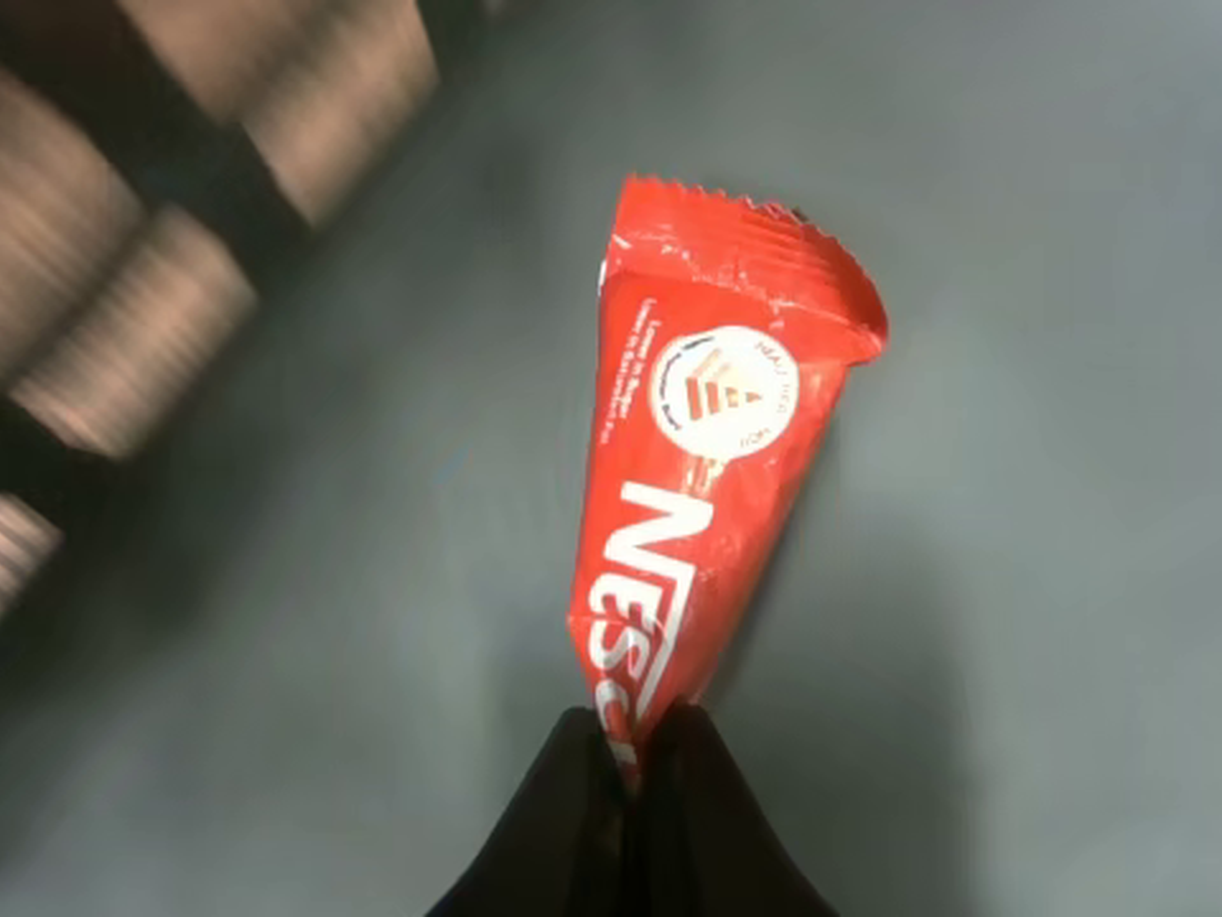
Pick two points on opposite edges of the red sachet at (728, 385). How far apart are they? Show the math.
Actual span ≈ 5.5 cm
Edge pixels: (663, 711), (764, 207)
Span in pixels = √((764 − 663)² + (711 − 207)²) = 514 px
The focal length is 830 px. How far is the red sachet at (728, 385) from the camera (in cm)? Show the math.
Distance from the camera = focal length × actual span / span in pixels = 830 × 5.5 / 514 = 8.9 cm
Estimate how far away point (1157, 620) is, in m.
0.117
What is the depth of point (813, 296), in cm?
8.7
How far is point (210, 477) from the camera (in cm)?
11.2
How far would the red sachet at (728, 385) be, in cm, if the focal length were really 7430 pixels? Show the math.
Distance from the camera = focal length × actual span / span in pixels = 7430 × 5.5 / 514 = 79.5 cm
